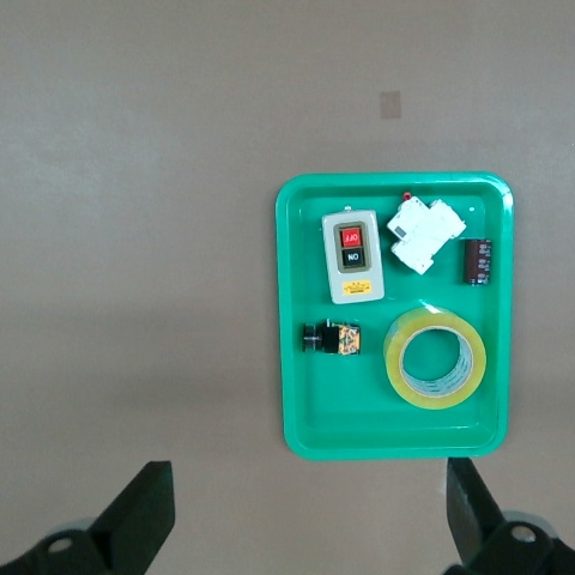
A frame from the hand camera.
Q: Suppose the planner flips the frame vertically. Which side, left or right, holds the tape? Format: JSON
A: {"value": "right"}
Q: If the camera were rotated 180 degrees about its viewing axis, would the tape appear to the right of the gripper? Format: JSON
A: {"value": "no"}
